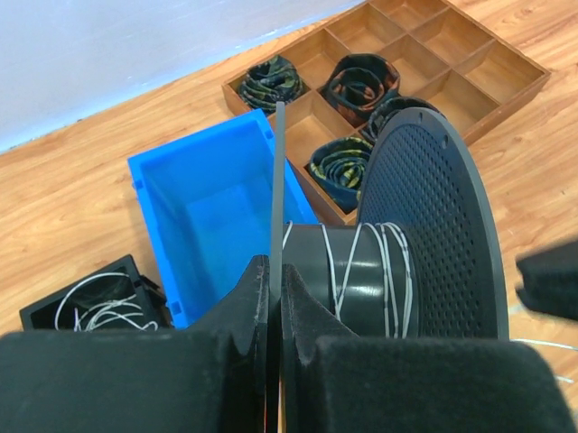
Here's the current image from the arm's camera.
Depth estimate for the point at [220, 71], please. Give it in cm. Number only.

60.0

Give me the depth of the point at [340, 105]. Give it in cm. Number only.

48.5

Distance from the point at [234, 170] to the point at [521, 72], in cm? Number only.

41.1

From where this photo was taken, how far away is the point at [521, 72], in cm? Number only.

53.4

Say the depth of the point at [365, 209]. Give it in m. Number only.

0.228

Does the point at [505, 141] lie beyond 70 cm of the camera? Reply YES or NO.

NO

